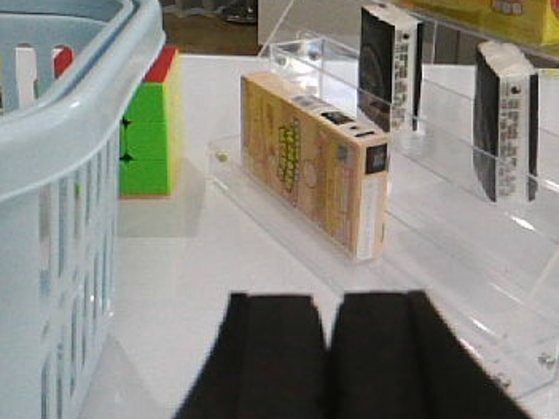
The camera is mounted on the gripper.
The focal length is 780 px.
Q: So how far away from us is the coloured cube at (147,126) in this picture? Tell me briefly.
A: About 0.558 m.
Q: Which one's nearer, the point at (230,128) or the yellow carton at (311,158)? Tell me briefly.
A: The yellow carton at (311,158) sits closer.
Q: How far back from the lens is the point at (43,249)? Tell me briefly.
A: 0.285 m, roughly.
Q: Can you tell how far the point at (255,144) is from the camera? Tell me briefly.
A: The point at (255,144) sits about 0.581 m away.
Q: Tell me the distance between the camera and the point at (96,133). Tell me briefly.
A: Looks like 0.247 m.
